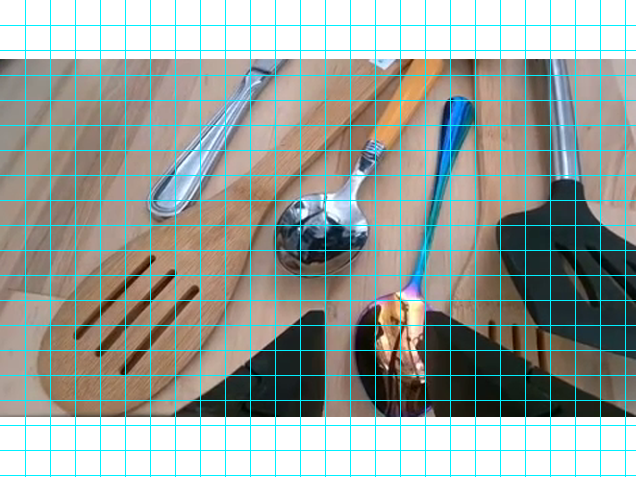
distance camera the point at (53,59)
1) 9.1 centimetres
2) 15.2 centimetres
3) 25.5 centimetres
3) 25.5 centimetres

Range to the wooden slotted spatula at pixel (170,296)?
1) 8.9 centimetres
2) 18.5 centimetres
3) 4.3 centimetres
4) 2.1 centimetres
2) 18.5 centimetres

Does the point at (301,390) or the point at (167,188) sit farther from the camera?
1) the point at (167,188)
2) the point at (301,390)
1) the point at (167,188)

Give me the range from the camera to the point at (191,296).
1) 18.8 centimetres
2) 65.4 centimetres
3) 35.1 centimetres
1) 18.8 centimetres

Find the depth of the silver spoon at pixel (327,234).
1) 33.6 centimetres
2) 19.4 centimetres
2) 19.4 centimetres

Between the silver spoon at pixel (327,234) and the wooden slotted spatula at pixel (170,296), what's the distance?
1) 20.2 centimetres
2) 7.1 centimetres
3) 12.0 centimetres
2) 7.1 centimetres

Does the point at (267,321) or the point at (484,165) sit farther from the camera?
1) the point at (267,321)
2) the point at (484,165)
2) the point at (484,165)

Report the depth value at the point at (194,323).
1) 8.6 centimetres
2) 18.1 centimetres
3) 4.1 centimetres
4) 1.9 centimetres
2) 18.1 centimetres

